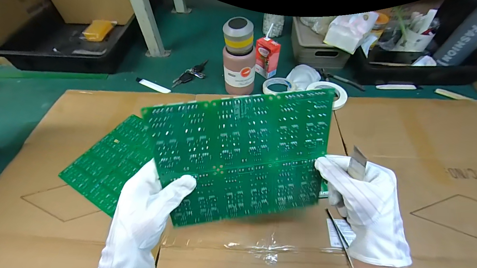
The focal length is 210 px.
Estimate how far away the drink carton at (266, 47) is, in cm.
66.6
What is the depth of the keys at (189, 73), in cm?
71.3
